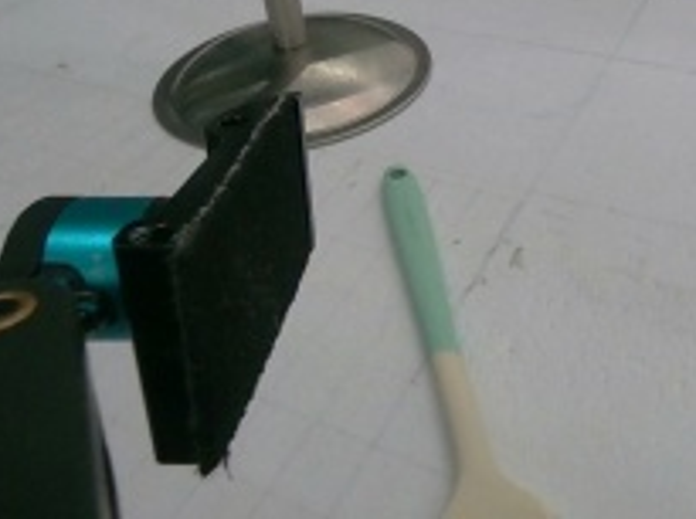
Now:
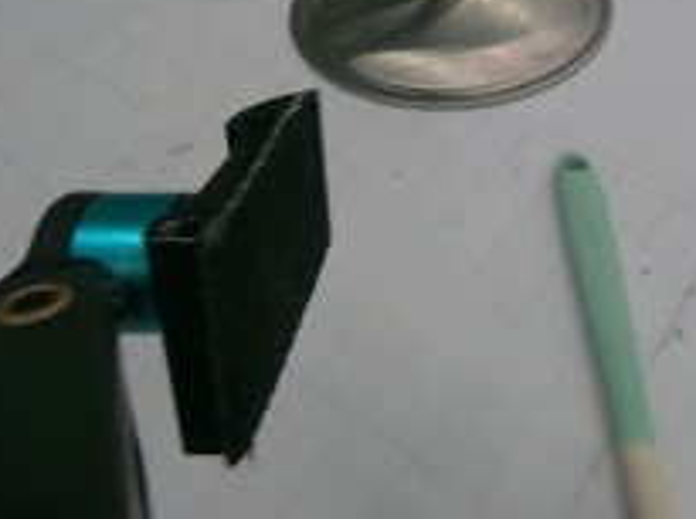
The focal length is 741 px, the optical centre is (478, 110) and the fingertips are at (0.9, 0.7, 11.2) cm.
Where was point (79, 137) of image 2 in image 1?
out of view
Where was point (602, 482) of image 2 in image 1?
[419, 388]
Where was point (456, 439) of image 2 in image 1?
[299, 379]
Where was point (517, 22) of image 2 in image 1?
[349, 81]
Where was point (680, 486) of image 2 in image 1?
[482, 381]
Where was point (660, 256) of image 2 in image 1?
[468, 229]
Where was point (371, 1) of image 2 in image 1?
[225, 80]
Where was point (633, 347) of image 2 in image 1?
[444, 294]
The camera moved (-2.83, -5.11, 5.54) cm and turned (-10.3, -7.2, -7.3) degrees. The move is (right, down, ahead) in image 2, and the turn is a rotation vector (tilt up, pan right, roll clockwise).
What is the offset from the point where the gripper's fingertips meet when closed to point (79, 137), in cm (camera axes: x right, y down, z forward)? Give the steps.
In image 1: out of view, so can't triangulate
Estimated depth ≈ 28.4 cm
Right of the camera = (x − centre x) × depth ÷ focal length = (79 − 478) × 28.4 ÷ 741 = -15.3 cm
Down from the camera = (y − centre y) × depth ÷ focal length = (137 − 110) × 28.4 ÷ 741 = 1.0 cm
Offset = (right, down, depth) − fingertips = (-15.3, 1.0, 28.4) − (0.9, 0.7, 11.2) = (-16.2, 0.3, 17.2) cm
Between the fingers? no
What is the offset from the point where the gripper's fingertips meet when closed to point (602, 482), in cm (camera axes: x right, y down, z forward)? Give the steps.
In image 1: (419, 388)
Lens distortion: small
With the camera's turn undone = (419, 388) rotated by (10.3, 7.2, 7.3) degrees = (488, 240)
Disparity in y = 240 − 482 = -242 px
Pixels from centre = 240 − 110 = 130 px
Depth = (focal length × move down − pixels from centre × move ahead) ÷ disparity = (741 × (-5.11) − 130 × 5.54) ÷ (-242) = (-3786.51 − 720.2) ÷ (-242) = -4506.71 ÷ (-242) = 18.6 cm
Right of the camera = (x − centre x) × depth ÷ focal length = (602 − 478) × 18.6 ÷ 741 = 3.1 cm
Down from the camera = (y − centre y) × depth ÷ focal length = (482 − 110) × 18.6 ÷ 741 = 9.3 cm
Offset = (right, down, depth) − fingertips = (3.1, 9.3, 18.6) − (0.9, 0.7, 11.2) = (2.2, 8.6, 7.4) cm
Between the fingers? no
